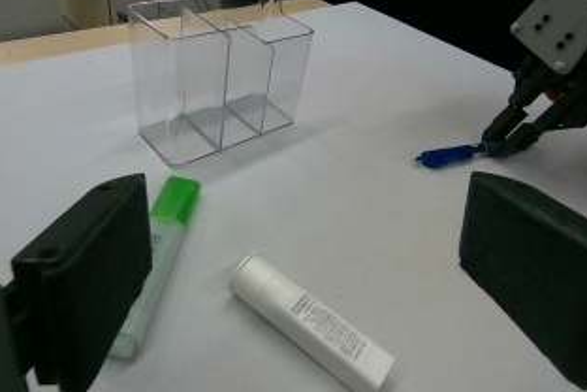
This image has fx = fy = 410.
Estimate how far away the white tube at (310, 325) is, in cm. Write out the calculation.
Real size ~ 2.4 cm
Endpoints: (296, 343), (327, 305)
Size in pixels = sqrt((327 - 296)**2 + (343 - 305)**2) = 49 px
Depth = focal length * real size / size in pixels = 410 * 2.4 / 49 = 20.1 cm
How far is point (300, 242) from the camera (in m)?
0.27
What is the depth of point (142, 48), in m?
0.27
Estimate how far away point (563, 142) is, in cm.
42.0
